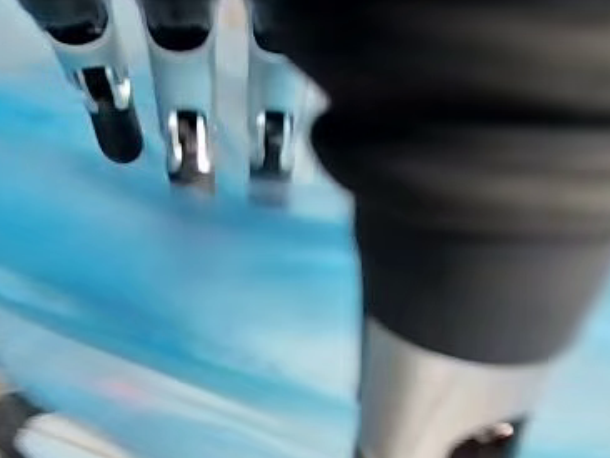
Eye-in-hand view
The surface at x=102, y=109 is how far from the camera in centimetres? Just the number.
13.9
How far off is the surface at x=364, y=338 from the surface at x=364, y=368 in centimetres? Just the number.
0.5
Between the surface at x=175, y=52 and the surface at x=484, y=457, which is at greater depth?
surface at x=175, y=52
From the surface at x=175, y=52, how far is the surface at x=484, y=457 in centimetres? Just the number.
11.0
